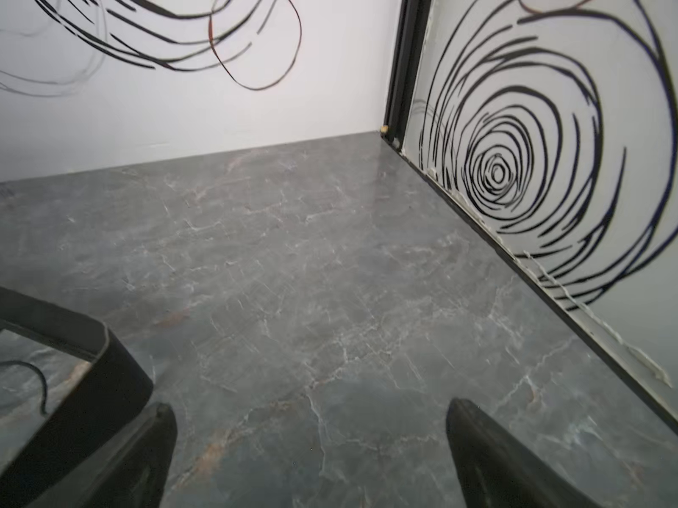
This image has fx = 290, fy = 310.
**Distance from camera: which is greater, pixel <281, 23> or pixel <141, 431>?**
pixel <281, 23>

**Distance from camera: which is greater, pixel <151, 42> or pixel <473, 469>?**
pixel <151, 42>

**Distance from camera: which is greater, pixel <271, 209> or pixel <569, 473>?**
pixel <271, 209>

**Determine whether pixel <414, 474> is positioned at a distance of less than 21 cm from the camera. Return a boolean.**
true

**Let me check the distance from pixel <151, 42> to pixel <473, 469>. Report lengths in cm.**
48.4 cm

